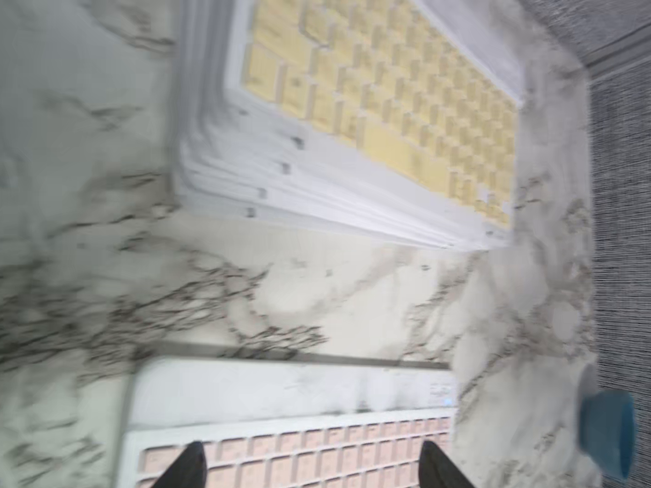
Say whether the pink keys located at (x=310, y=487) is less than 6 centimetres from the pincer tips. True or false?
False
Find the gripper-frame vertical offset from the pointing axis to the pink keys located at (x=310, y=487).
Down: 9.7 centimetres
